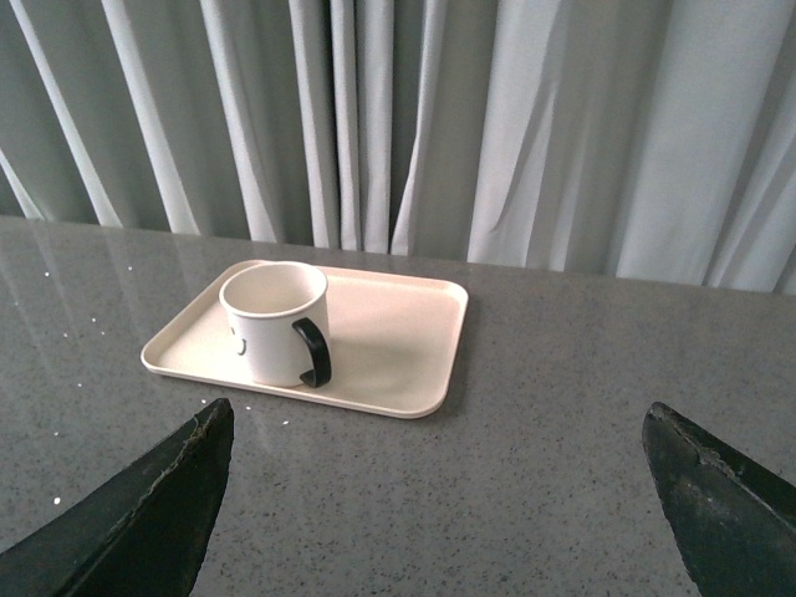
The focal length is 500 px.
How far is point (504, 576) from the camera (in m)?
0.310
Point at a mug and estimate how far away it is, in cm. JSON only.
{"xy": [275, 301], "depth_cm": 49.3}
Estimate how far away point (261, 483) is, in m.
0.372
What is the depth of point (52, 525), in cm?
6.5
